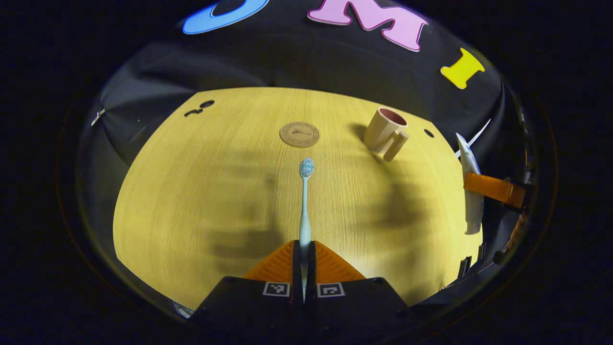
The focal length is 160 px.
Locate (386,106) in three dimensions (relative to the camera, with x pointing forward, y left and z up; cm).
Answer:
(50.2, -32.6, 31.7)

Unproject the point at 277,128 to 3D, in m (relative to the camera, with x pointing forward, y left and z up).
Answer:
(0.345, 0.068, 0.126)

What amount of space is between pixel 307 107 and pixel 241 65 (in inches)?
11.66

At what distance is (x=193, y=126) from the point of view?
1.036 feet

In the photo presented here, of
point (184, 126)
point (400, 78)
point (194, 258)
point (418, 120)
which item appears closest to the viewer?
point (194, 258)

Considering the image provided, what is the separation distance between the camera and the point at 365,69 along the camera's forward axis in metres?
0.364

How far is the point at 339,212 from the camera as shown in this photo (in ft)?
0.793

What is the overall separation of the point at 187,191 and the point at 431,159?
2.094 feet

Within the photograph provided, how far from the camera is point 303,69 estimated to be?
39.4 centimetres

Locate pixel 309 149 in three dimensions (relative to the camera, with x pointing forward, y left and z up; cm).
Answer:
(31.7, -0.7, 6.1)

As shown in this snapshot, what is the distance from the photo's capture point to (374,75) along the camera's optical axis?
377 millimetres

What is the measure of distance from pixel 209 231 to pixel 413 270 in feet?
1.208

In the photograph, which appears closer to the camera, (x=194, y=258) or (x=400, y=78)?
(x=194, y=258)

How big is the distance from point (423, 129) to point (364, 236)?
1.814 feet

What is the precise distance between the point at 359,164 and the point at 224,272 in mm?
334

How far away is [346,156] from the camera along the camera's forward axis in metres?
0.318

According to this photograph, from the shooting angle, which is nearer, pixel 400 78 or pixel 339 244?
pixel 339 244

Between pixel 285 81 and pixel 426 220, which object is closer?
pixel 426 220

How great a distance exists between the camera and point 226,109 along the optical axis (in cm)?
37.3

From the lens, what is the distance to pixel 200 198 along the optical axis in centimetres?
21.9

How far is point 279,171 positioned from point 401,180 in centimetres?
26.5

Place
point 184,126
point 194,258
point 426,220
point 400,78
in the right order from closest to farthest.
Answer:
point 194,258, point 426,220, point 184,126, point 400,78

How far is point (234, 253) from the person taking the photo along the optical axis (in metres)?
0.181
